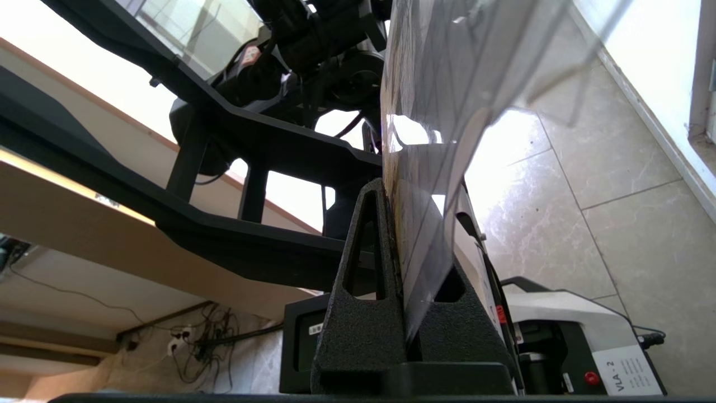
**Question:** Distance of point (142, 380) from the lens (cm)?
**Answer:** 222.5 cm

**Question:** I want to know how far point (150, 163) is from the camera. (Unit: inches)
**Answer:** 44.5 in

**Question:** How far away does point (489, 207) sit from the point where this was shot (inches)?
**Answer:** 57.8 in

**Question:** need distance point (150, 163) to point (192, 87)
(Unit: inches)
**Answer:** 42.8 in

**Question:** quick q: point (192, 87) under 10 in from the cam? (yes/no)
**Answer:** yes

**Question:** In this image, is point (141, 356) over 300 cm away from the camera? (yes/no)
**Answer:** no

